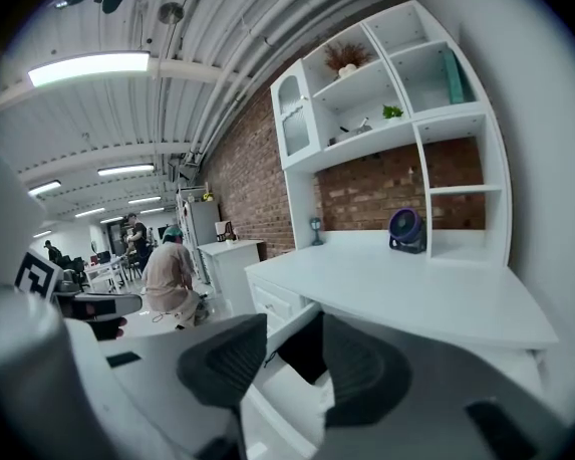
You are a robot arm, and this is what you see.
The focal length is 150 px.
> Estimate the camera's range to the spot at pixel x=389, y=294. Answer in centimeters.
30.5 cm
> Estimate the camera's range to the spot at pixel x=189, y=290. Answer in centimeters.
128.5 cm
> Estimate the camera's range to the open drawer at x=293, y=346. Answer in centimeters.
32.0 cm
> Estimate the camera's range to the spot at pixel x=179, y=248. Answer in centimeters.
123.0 cm
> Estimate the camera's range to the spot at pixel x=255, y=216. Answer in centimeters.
182.7 cm
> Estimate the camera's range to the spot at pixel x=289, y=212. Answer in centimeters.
137.6 cm
